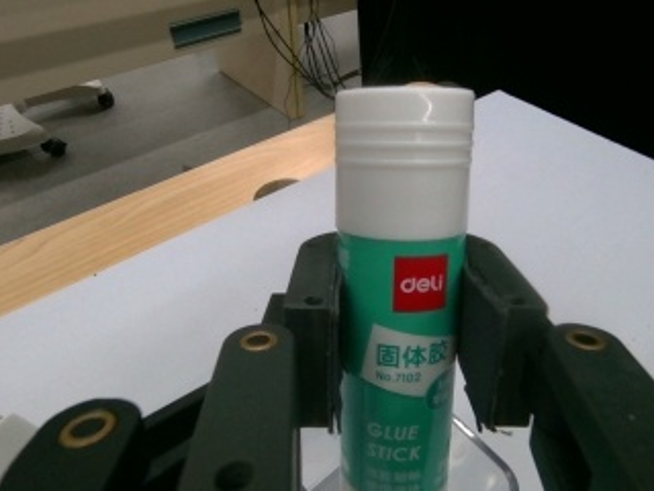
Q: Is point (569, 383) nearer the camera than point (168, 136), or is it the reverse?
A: Point (569, 383) is in front.
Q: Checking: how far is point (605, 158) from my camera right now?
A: The depth is 35.9 cm.
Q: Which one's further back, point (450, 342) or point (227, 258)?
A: The more distant is point (227, 258).
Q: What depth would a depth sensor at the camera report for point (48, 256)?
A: 32.8 cm or so.
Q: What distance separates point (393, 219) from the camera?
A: It's roughly 7.9 cm from the lens.
